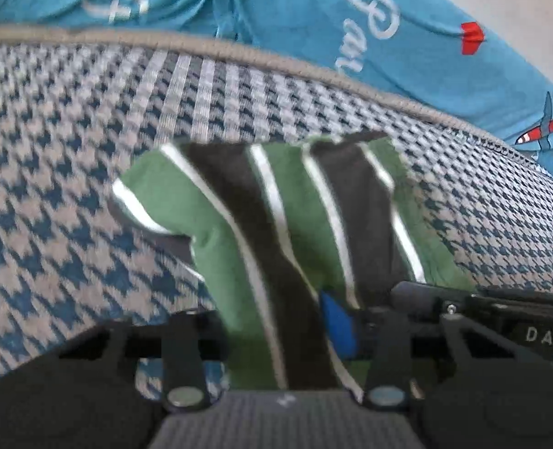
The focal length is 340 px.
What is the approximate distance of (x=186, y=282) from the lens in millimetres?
163

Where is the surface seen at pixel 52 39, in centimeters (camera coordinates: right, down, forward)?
(-22.4, -18.1, 24.9)

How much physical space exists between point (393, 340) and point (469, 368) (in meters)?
0.022

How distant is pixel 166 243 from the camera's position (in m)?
0.157

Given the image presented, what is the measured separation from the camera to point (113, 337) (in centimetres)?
7.8

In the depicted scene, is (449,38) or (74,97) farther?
(449,38)

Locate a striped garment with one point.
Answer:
[279, 221]

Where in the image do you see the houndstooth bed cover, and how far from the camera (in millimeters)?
(27,176), 160 millimeters

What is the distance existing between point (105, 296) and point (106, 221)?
43mm

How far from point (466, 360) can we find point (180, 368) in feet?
0.213

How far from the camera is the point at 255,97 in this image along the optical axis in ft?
0.958

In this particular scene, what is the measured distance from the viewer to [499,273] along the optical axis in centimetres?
27.3

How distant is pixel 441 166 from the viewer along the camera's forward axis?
1.154ft

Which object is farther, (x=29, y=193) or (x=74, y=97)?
(x=74, y=97)

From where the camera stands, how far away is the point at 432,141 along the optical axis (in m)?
0.383

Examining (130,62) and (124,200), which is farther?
(130,62)

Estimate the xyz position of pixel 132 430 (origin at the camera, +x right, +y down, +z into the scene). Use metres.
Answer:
(-0.026, 0.037, 0.049)

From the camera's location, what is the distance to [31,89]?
0.199m

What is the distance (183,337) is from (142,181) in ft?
0.310
